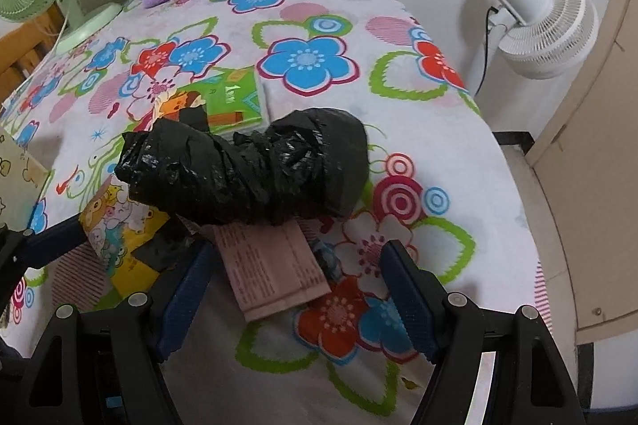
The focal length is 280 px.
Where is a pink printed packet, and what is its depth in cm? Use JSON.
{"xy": [272, 269], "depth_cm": 11.2}
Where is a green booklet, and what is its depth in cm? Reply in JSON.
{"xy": [233, 100], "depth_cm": 14.7}
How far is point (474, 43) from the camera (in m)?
0.574
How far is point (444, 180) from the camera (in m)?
0.138
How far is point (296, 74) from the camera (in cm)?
19.8
